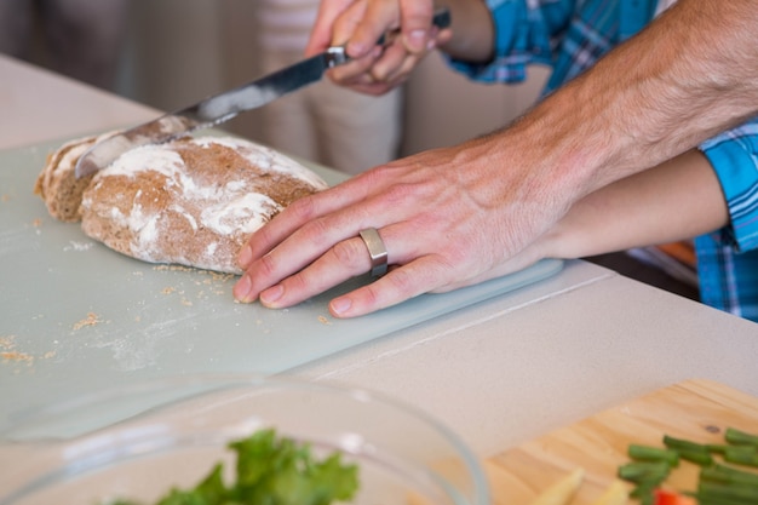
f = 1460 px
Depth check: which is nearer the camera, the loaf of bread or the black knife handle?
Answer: the loaf of bread
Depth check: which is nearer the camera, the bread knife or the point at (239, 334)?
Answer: the point at (239, 334)
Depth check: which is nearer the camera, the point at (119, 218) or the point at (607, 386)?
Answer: the point at (607, 386)
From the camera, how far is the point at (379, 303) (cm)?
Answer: 83.3 cm
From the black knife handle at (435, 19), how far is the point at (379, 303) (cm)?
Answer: 41.9 cm
